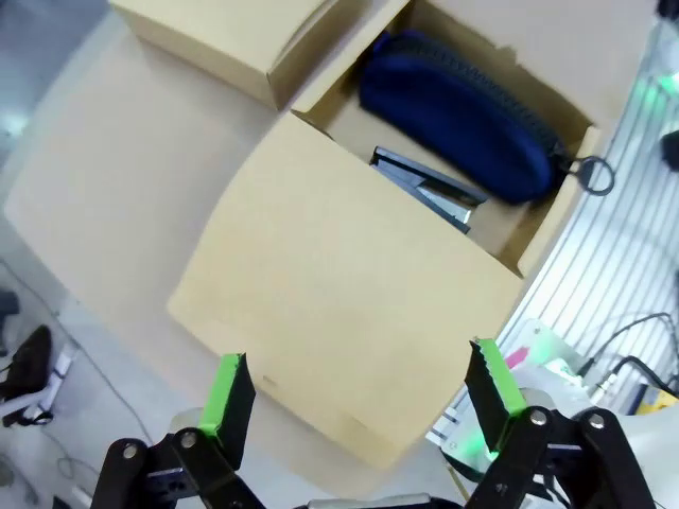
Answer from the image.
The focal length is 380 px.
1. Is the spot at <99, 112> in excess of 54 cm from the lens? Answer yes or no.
No
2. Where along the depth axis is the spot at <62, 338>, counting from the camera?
Approx. 135 cm
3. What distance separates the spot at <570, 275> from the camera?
Approx. 53 cm
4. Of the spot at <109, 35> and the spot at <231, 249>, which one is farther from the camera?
The spot at <109, 35>
